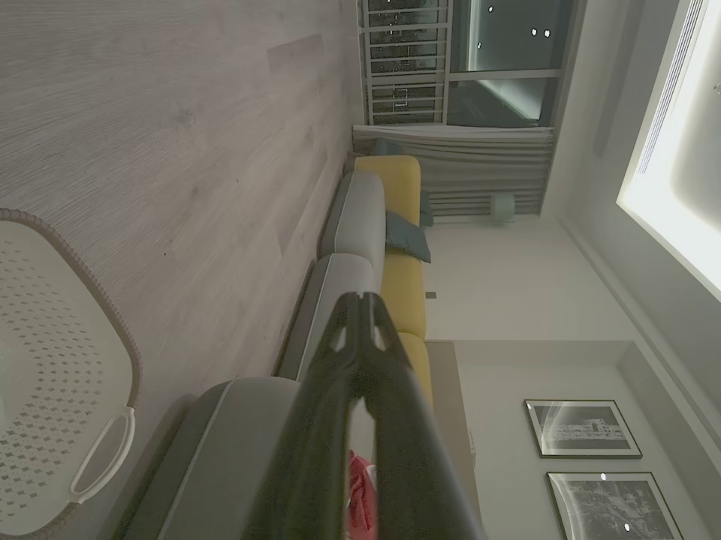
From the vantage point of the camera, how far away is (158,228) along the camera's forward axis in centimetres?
77.3

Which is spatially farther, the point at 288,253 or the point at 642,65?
the point at 642,65

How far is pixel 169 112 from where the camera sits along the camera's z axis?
0.800 meters

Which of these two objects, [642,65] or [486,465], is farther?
[642,65]

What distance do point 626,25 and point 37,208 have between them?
4.543 metres

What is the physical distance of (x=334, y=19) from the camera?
295.1 cm

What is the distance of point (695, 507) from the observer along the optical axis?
6.086ft

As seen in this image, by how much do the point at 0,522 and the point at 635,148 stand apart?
13.085ft

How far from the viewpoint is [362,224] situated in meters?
2.329

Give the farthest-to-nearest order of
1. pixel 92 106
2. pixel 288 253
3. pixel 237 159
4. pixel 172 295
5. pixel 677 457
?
pixel 677 457 > pixel 288 253 > pixel 237 159 > pixel 172 295 > pixel 92 106

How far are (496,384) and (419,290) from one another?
2.813ft

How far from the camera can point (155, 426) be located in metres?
0.757

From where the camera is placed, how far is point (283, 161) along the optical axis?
160.6cm

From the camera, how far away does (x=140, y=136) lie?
0.711 m

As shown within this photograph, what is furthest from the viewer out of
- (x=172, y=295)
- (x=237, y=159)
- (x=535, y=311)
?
(x=535, y=311)

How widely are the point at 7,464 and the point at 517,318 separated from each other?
2863 mm

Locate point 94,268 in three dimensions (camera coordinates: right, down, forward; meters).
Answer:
(-0.439, -0.002, 0.604)

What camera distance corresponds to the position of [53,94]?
1.715 ft

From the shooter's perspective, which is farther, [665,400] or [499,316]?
[499,316]

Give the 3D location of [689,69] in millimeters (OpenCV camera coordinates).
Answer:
(2629, -1605, 2689)

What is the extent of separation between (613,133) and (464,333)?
2.519 metres

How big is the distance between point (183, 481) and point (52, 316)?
39.0cm

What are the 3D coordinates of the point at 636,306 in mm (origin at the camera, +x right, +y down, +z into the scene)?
(2107, 280, 2711)
